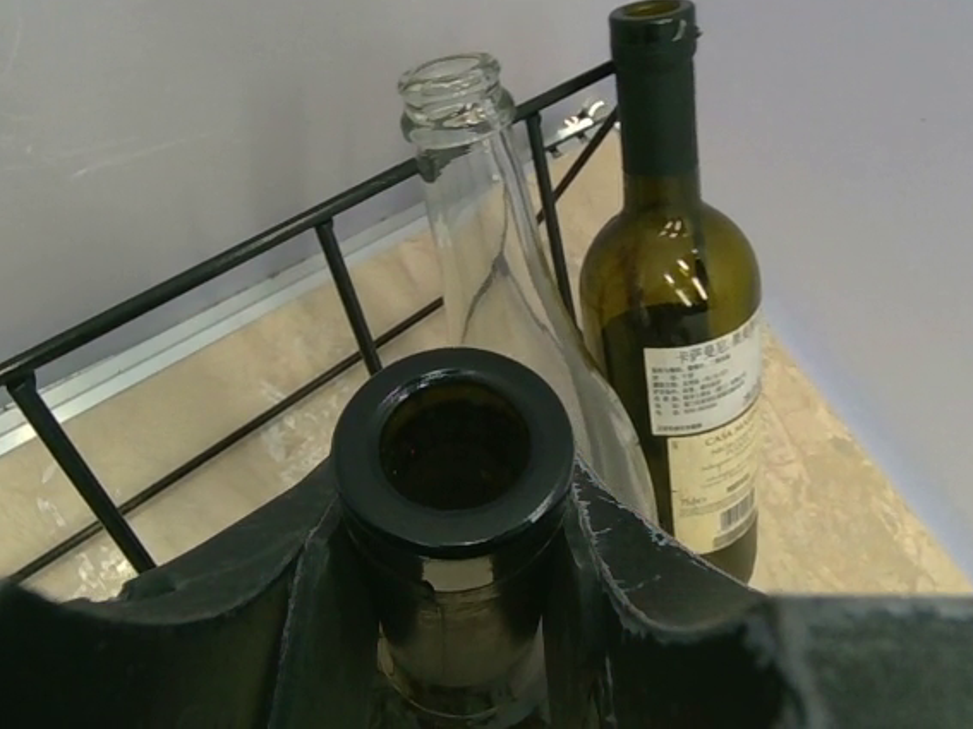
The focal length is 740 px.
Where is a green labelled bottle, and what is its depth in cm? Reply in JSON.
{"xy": [668, 275], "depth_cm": 28.3}
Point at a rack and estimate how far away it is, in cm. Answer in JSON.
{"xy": [11, 376], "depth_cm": 16.7}
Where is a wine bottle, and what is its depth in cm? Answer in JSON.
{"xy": [450, 455], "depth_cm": 10.4}
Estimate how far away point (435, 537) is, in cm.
8.3
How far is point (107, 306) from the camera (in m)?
0.357
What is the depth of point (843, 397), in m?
0.516
